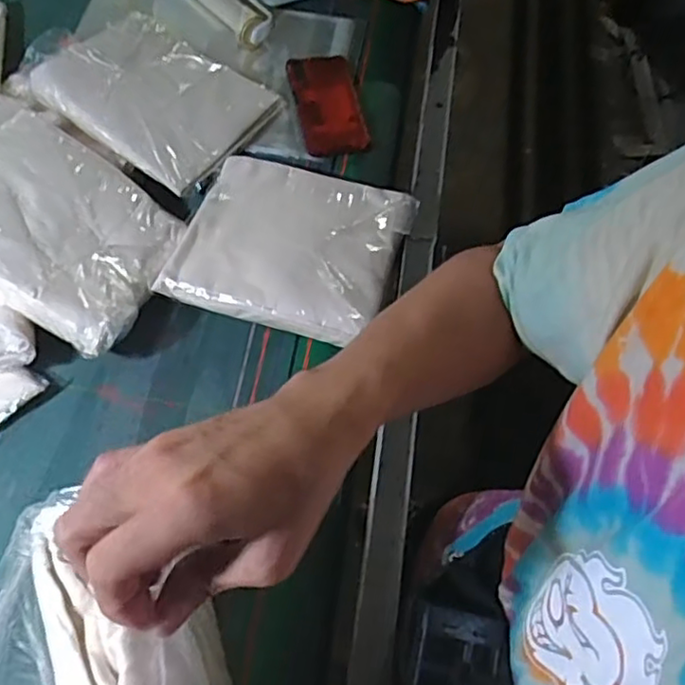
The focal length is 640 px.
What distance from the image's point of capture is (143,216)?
690 mm

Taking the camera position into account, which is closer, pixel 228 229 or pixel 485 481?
pixel 228 229

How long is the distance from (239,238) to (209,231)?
0.033 m

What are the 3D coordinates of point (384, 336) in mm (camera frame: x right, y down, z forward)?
(23, -3, 359)

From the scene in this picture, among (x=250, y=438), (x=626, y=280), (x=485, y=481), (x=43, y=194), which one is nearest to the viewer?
(x=250, y=438)

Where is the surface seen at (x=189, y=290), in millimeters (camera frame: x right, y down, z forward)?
(-153, -52, 653)

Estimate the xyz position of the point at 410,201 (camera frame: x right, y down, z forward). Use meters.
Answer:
(0.076, -0.156, 0.710)

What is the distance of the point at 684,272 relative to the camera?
0.286 metres

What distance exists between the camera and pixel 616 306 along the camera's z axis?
1.082 ft

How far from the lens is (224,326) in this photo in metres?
0.663

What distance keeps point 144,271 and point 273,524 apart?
45.0 cm

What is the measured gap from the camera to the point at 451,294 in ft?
1.304

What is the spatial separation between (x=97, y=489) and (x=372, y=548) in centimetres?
36.7

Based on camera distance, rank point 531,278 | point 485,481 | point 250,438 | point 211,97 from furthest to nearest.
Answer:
1. point 485,481
2. point 211,97
3. point 531,278
4. point 250,438

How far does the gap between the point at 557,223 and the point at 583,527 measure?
0.182m

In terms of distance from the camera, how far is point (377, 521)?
23.60 inches

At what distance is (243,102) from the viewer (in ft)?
2.535

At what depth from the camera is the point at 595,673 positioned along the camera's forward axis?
13.47 inches

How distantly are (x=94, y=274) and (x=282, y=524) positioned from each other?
0.441 m

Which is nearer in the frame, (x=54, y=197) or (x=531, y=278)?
(x=531, y=278)

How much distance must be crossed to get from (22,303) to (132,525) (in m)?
0.421

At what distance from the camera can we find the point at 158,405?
63.7cm

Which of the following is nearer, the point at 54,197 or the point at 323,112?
the point at 54,197
